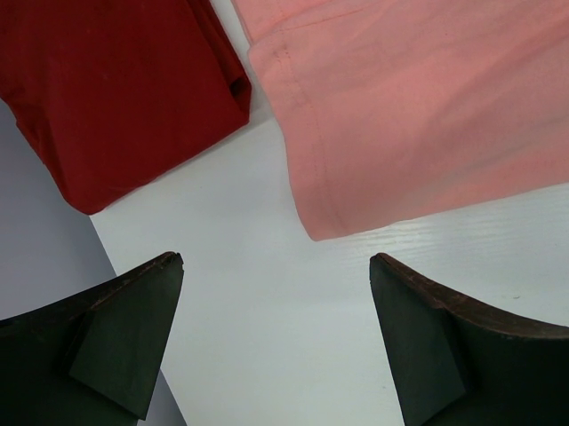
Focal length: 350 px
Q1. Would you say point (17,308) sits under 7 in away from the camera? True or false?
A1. False.

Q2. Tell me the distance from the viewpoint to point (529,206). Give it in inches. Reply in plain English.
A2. Point (529,206) appears at a camera distance of 7.5 in.

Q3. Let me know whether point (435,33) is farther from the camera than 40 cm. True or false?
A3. False.

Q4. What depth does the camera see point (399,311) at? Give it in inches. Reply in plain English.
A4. The distance between the lens and point (399,311) is 4.3 in.

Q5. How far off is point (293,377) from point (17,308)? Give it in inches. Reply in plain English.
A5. From point (17,308) to point (293,377) it is 10.1 in.

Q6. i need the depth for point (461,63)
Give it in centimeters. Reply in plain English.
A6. The estimated depth of point (461,63) from the camera is 17.5 cm.

